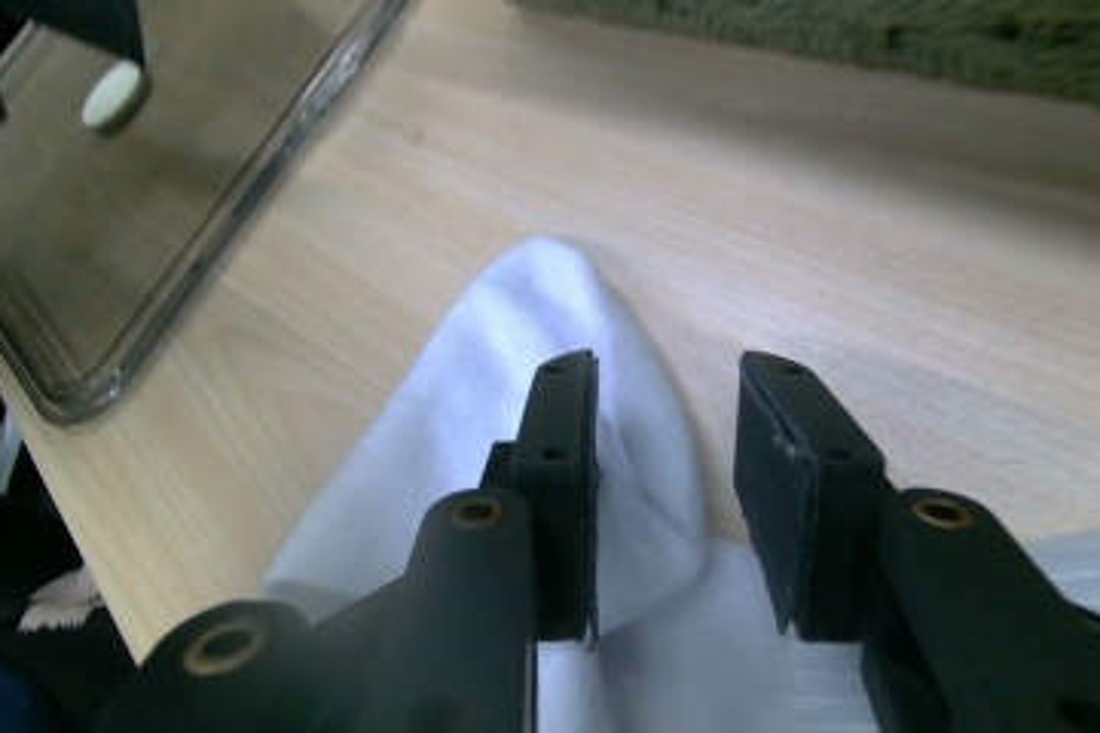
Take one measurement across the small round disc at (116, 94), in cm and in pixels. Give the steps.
Actual size ≈ 3.2 cm
Endpoints: (91, 126), (137, 69)
Apparent size = √((137 - 91)² + (126 - 69)²) = 73 px
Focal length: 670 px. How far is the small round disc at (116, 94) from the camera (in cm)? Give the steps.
Distance from the camera = focal length · actual size / apparent size = 670 · 3.2 / 73 = 29.4 cm
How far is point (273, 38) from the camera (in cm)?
25.1
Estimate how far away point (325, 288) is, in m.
0.182
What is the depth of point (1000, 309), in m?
0.105
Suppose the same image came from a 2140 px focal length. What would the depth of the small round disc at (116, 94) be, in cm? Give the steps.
Distance from the camera = focal length · actual size / apparent size = 2140 · 3.2 / 73 = 93.8 cm
